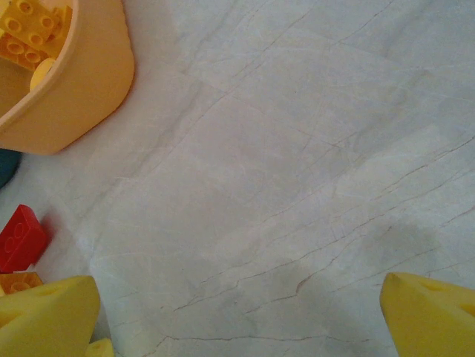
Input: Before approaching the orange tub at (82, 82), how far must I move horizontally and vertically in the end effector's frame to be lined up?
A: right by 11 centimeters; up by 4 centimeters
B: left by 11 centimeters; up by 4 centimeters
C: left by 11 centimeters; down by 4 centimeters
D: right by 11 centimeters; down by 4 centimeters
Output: B
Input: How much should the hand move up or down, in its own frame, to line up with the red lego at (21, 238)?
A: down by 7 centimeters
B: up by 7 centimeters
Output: A
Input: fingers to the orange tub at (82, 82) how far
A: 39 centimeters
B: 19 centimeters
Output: B
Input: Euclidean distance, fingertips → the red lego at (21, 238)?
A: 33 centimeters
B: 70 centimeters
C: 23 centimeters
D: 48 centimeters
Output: C
